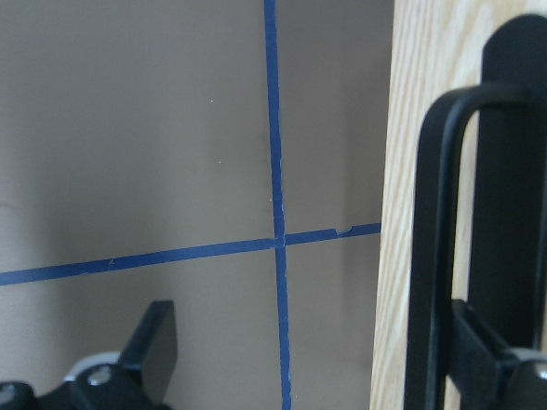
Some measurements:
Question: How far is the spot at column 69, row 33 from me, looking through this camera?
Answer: Maybe 30.5 centimeters.

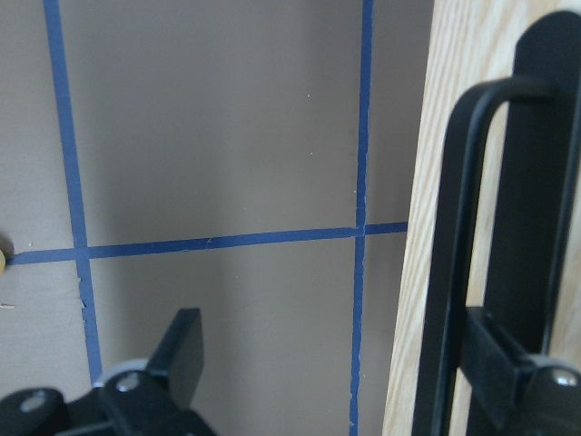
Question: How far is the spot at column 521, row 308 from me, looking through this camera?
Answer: Maybe 14.3 centimeters.

